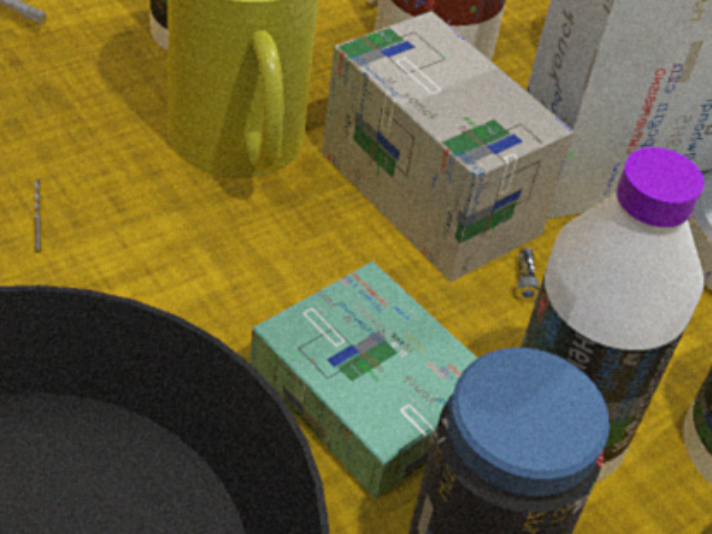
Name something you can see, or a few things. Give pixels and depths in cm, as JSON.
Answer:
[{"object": "bottle", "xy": [624, 288], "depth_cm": 45.3}, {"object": "bolt", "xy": [526, 274], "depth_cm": 61.2}]

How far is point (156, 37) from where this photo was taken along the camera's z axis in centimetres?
71.9

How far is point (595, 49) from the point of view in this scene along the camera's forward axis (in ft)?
1.877

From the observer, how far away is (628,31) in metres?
0.567

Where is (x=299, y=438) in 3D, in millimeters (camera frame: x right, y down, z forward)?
(-22, 69, 487)

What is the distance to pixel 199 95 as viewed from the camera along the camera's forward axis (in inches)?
24.19

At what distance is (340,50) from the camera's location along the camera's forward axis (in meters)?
0.614

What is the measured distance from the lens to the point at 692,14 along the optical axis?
1.874 ft

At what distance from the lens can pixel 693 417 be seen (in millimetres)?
552

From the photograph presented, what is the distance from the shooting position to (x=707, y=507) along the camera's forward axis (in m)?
0.538
